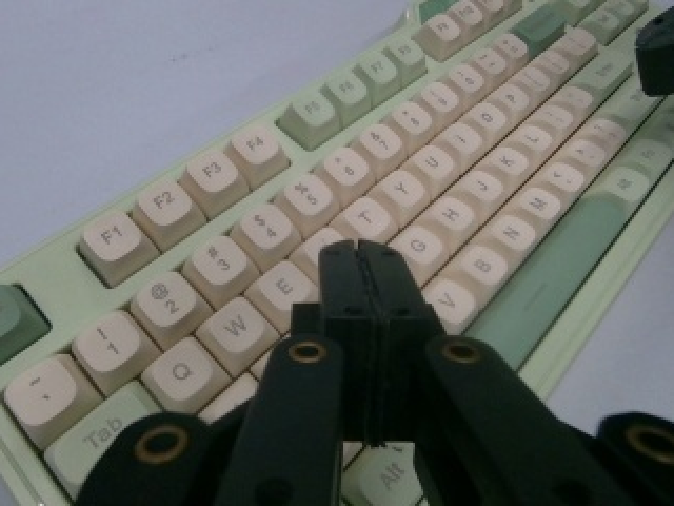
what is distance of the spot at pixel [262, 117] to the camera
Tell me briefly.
In camera coordinates, the spot at pixel [262, 117] has a depth of 17.6 cm.
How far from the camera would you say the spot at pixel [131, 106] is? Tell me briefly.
The estimated depth of the spot at pixel [131, 106] from the camera is 21.4 cm.
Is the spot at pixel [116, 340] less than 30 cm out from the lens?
yep
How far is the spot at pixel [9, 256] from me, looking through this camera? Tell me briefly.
Along the camera's viewing axis, the spot at pixel [9, 256] is 16.4 cm out.
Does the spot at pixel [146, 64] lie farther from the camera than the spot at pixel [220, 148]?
yep
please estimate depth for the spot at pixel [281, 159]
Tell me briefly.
Relative to the camera, the spot at pixel [281, 159] sits at a depth of 16.2 cm.
